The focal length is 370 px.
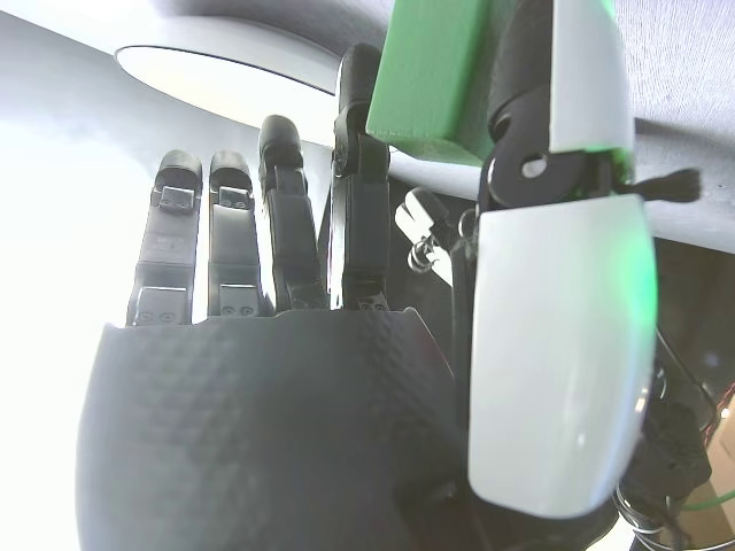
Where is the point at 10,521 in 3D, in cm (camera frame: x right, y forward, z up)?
(-39.3, 36.8, -24.8)

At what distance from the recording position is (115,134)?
0.337 metres

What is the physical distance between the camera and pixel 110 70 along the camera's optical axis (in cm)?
31.3

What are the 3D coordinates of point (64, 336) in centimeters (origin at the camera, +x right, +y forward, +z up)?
(-31.2, 36.0, -4.2)

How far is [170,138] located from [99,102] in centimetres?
6.8

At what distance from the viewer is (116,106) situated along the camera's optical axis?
1.076 ft

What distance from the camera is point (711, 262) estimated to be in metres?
0.576

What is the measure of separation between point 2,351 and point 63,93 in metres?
0.246

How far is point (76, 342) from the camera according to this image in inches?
14.50

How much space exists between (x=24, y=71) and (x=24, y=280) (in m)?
0.180

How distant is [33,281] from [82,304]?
0.046 metres

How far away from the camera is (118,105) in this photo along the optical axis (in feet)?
1.079

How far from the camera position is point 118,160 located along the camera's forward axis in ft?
1.139

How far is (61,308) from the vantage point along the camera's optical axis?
1.153 ft

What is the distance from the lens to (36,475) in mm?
374

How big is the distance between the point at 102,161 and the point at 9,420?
0.277 meters

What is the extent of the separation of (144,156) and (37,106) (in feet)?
0.302

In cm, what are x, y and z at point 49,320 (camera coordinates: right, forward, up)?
(-31.7, 34.7, -2.5)
